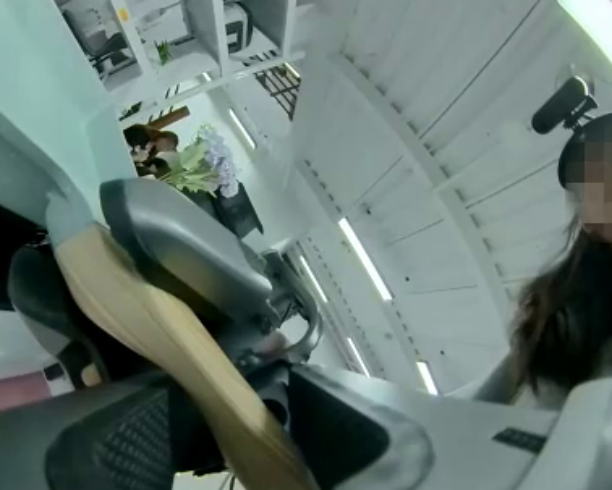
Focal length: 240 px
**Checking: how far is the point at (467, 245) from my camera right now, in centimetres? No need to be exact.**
207 cm

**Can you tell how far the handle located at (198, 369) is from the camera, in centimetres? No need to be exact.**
8 cm

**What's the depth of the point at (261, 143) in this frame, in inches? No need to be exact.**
180 in

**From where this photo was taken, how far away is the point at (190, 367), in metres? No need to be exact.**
0.08 m

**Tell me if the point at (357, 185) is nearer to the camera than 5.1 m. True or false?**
true

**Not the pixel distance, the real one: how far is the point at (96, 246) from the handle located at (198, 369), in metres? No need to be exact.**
0.07 m

